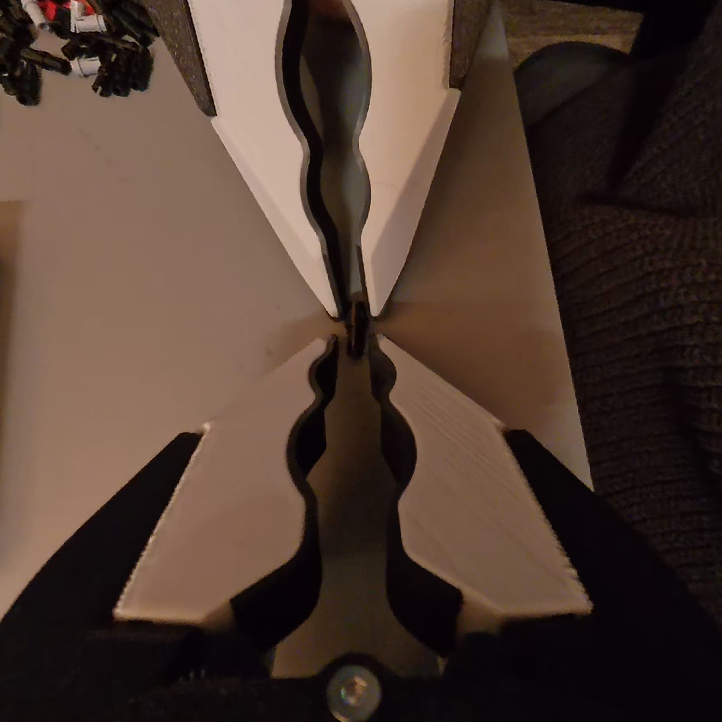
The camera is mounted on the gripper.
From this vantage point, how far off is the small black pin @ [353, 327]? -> I'd estimate 6 inches.
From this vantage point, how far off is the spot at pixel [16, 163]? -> I'd estimate 7 inches.
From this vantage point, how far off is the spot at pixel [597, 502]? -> I'd estimate 3 inches.
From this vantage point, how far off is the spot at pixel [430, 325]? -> I'd estimate 6 inches.
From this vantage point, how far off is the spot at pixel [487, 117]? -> I'd estimate 7 inches.
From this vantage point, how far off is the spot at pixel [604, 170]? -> I'd estimate 7 inches.
